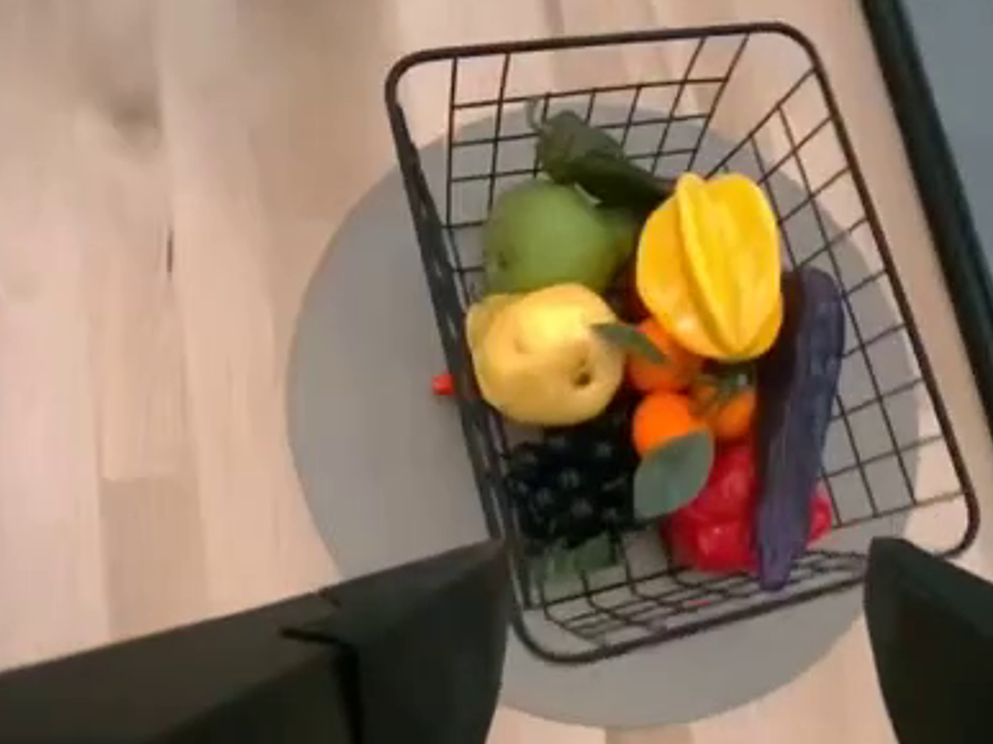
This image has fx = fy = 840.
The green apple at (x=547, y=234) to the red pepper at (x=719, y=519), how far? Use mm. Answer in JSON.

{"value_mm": 169}

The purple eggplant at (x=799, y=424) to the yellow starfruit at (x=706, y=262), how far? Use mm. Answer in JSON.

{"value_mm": 91}

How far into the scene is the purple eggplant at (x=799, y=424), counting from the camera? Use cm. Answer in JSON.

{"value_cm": 40.7}

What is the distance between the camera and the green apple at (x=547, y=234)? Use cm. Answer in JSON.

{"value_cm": 42.6}

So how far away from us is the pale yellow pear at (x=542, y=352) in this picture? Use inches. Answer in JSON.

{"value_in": 15.2}

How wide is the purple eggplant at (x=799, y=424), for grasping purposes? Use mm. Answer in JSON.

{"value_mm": 34}

